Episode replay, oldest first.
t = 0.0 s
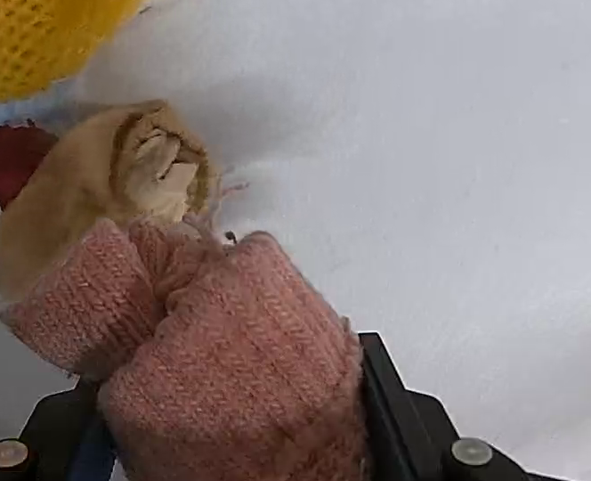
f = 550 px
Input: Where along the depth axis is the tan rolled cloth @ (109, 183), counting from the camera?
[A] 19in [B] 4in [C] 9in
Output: [C]
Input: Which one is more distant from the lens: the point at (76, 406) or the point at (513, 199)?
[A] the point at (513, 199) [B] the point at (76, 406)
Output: [A]
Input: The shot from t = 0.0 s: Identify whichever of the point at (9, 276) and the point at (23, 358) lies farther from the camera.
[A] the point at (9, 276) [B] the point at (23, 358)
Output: [B]
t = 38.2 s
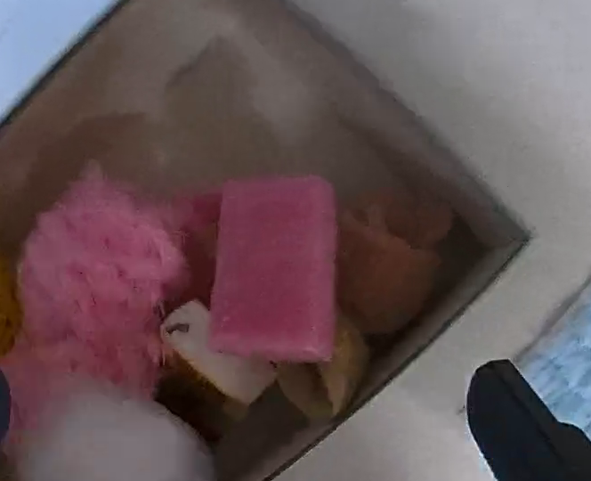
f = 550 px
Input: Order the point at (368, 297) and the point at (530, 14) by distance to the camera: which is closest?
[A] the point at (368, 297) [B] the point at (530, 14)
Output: [A]
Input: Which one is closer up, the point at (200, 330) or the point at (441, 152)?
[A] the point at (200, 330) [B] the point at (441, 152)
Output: [B]
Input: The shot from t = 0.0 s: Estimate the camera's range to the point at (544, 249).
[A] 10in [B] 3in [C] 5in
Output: [A]
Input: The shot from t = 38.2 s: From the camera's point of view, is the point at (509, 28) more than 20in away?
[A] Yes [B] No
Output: [B]
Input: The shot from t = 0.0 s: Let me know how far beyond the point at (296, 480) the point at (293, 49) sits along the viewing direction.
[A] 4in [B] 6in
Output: [B]
